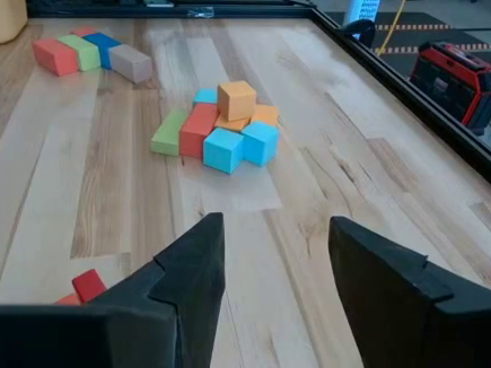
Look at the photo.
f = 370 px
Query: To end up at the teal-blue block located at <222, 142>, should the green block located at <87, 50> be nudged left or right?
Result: Right
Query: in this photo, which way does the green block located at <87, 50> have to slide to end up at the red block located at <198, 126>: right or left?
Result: Right
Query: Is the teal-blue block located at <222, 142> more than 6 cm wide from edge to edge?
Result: No
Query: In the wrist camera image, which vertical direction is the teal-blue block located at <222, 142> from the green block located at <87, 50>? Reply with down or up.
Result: Down
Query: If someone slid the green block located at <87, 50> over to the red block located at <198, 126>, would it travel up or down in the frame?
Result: Down
